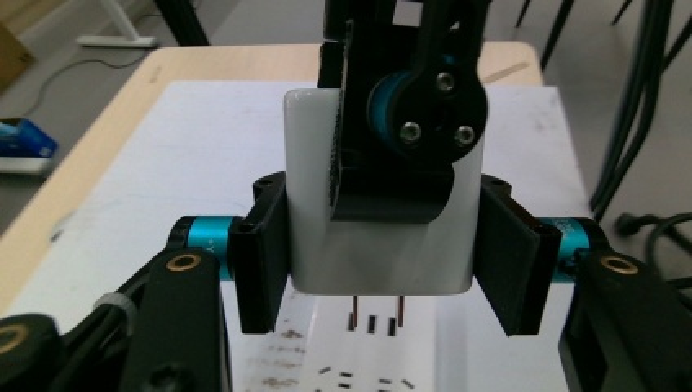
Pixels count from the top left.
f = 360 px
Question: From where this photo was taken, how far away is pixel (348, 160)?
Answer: Approximately 7.7 centimeters.

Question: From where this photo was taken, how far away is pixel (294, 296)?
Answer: Approximately 29.4 centimeters.

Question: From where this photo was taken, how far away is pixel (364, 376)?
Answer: Approximately 22.7 centimeters.

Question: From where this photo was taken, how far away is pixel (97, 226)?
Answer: Approximately 36.0 centimeters.

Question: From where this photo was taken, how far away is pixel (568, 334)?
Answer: Approximately 7.3 centimeters.

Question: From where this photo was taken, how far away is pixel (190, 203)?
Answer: Approximately 36.4 centimeters.

